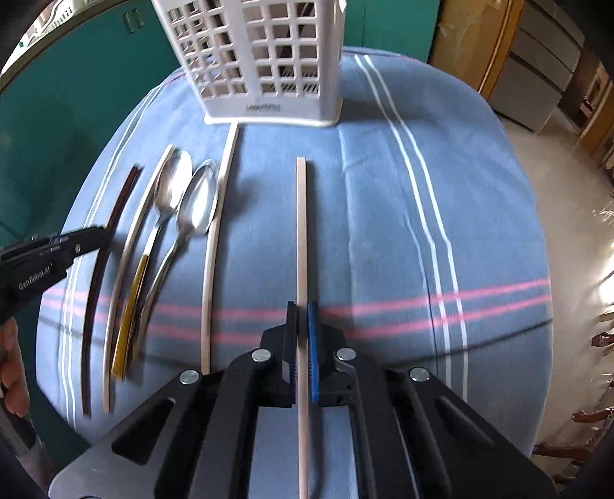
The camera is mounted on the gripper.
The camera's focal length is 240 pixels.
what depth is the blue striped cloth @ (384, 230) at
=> approximately 5.9 in
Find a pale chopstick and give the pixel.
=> (301, 215)
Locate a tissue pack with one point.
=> no tissue pack in view
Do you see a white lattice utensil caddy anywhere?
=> yes
